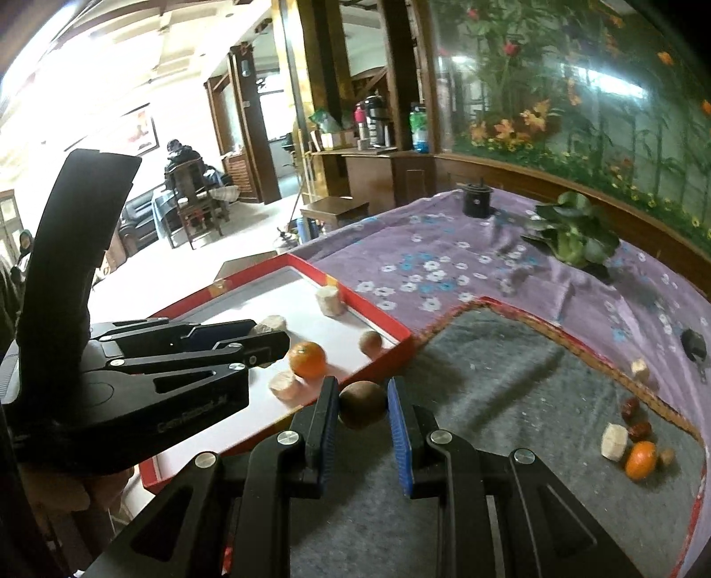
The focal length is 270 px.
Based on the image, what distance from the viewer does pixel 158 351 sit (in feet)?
0.430

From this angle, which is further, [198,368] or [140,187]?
[140,187]

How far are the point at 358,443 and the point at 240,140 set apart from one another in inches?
168.18

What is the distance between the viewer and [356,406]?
11.6 centimetres

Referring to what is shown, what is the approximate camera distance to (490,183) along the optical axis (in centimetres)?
116.5

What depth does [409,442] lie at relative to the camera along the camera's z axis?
7.5 centimetres

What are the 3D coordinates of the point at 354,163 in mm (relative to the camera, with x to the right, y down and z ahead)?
(-25, -994, 1590)

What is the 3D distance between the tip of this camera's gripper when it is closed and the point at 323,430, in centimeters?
4.9

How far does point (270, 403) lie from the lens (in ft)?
0.728

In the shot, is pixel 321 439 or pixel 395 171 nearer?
pixel 321 439

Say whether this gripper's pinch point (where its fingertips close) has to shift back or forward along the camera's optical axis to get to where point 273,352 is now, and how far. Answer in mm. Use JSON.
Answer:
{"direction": "forward", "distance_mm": 32}

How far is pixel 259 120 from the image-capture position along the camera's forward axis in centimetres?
278.4

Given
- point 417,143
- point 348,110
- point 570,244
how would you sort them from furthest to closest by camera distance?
point 348,110 → point 417,143 → point 570,244

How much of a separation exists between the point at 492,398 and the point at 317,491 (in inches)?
7.42

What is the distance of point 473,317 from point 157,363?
0.279 metres

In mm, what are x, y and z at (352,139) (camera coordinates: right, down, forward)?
(-46, -1333, 1760)

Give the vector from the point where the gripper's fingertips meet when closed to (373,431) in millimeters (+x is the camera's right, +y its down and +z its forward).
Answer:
(11, 53, 70)

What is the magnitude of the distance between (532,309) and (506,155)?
47.55 inches

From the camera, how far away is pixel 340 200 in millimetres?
1612

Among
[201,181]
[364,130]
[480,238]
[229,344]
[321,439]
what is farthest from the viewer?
[201,181]

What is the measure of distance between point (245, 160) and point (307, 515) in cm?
419.0

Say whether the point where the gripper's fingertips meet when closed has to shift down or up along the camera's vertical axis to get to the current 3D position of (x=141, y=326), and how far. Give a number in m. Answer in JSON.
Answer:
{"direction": "up", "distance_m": 0.030}

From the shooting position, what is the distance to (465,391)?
21.8 cm

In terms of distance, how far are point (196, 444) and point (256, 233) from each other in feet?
9.131

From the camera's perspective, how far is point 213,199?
266.7 centimetres

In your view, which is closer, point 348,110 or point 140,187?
point 348,110

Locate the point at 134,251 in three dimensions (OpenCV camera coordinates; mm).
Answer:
(-3446, -998, 3090)
